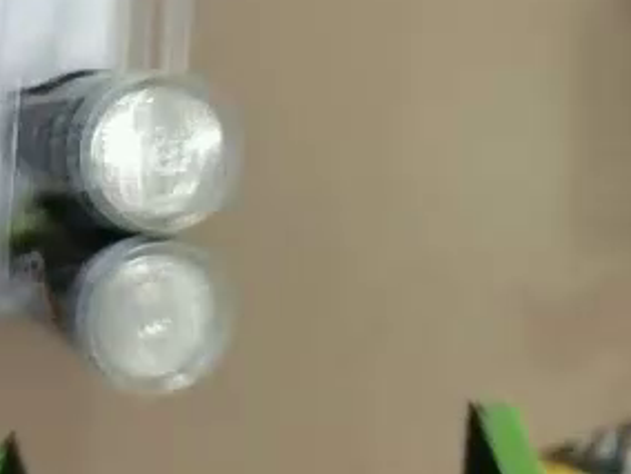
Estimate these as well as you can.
The estimated depth of the spot at (625, 101) from the camera is 0.648 metres.
The camera sees the spot at (396, 194) at a depth of 0.514 metres.
The camera is separated from the spot at (587, 194) by 0.628 metres.
In this image, the depth of the spot at (456, 301) is roughly 0.556 metres.
The camera sees the spot at (623, 74) at a depth of 0.644 metres.
